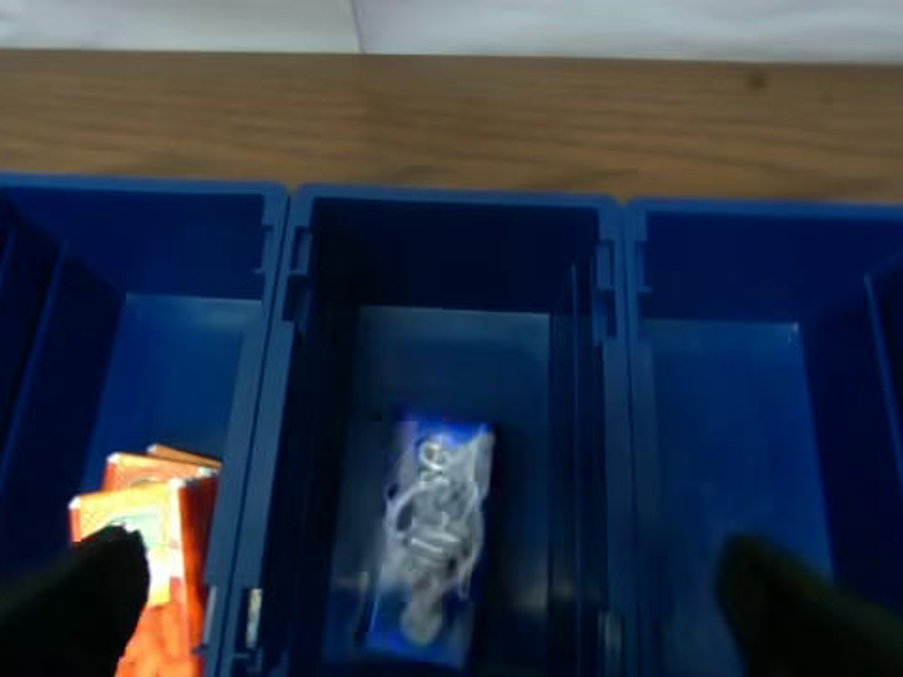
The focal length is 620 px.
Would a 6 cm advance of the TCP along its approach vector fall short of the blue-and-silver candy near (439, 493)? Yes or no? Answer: Yes.
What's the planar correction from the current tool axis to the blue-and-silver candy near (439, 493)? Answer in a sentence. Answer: To line the gripper up with the blue-and-silver candy near (439, 493) in its own frame, it should move 0.2 cm left and 7.1 cm down.
